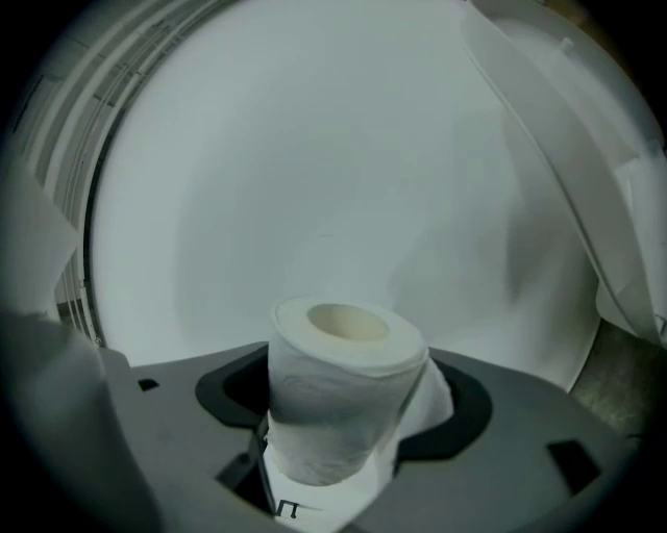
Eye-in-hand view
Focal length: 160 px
Measured from the camera, point (327, 219) is 16.2 cm away.
The distance separating point (454, 160) and point (404, 310) is roughly 19.1 cm.
From where the picture was taken, point (350, 149) is about 15.5 cm away.
Point (354, 257) lies at roughly 16.2 cm from the camera.
